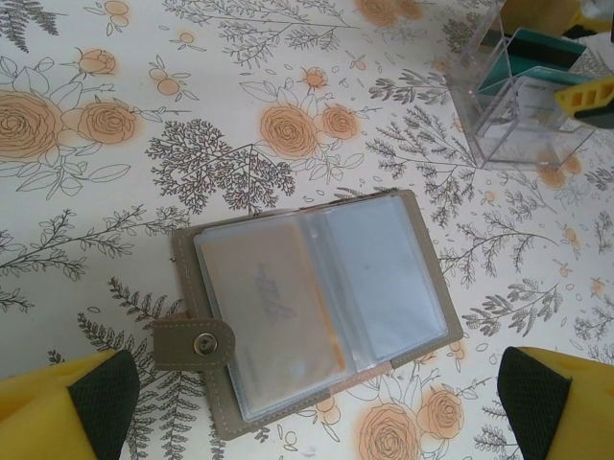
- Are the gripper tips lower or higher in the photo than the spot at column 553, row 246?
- lower
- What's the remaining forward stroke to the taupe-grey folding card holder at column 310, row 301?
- 9.6cm
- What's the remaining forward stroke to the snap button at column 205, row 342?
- 5.7cm
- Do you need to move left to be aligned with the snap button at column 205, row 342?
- yes
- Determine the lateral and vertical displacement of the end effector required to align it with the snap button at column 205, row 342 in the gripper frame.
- left: 4.8cm and down: 4.4cm
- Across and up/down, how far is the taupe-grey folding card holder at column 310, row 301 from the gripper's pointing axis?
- left: 0.2cm and down: 5.1cm
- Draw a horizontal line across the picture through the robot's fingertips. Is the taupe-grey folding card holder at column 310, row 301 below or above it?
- above
